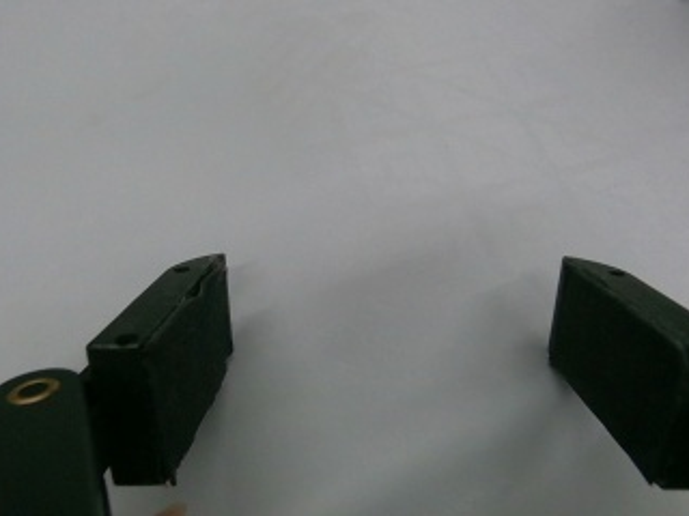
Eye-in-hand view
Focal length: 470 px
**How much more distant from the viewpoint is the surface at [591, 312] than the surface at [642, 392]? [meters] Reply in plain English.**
The surface at [591, 312] sits deeper in the scene than the surface at [642, 392], by 0.021 meters.

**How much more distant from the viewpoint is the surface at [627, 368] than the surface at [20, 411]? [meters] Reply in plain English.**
The surface at [627, 368] sits deeper in the scene than the surface at [20, 411], by 0.025 meters.

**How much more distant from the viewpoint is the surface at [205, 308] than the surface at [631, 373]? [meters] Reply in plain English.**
The surface at [205, 308] sits deeper in the scene than the surface at [631, 373], by 0.021 meters.

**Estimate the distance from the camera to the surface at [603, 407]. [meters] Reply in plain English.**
Measured from the camera, the surface at [603, 407] is 0.099 meters away.

